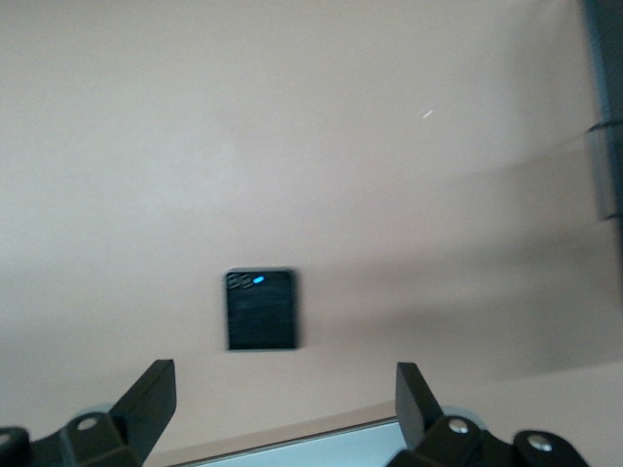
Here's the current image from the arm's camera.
(1) How far off is the small square black flip phone from the hand's fingertips? Roughly is fine.
Solution: 22 cm
